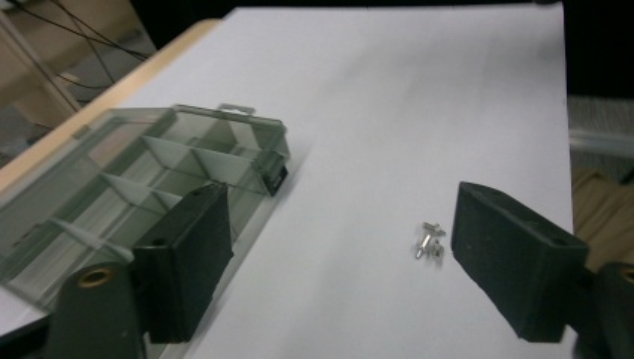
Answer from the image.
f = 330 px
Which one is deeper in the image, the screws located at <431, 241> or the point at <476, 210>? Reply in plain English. The screws located at <431, 241> is more distant.
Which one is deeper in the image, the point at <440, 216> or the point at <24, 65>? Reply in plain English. The point at <24, 65> is more distant.
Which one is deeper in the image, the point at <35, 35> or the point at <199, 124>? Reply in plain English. The point at <35, 35> is more distant.
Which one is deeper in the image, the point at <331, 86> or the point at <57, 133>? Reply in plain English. The point at <57, 133> is more distant.
